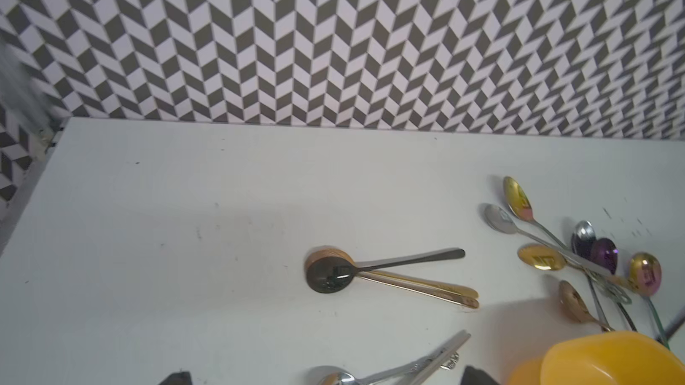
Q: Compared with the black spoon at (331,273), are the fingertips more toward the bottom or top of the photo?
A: bottom
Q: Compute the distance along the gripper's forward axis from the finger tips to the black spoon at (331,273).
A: about 200 millimeters
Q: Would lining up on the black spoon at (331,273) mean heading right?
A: yes
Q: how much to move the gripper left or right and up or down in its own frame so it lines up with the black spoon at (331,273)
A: right by 26 millimeters; down by 117 millimeters
